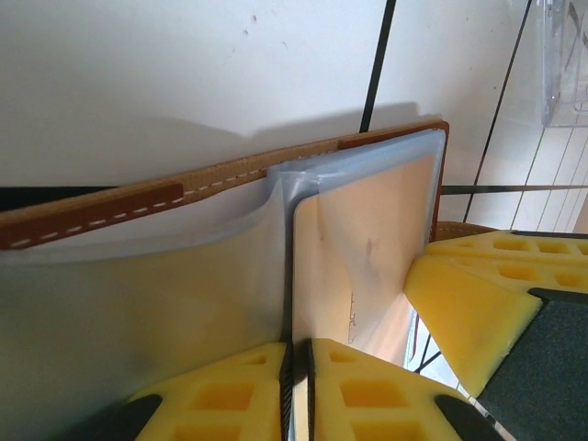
Question: The spot at pixel (459, 156): more than 20 centimetres from the lens or not?
Answer: No.

Question: The spot at pixel (554, 162): more than 20 centimetres from the lens or not?
Answer: Yes.

Question: The spot at pixel (260, 188): more than 4 centimetres from the lens or not?
Answer: Yes.

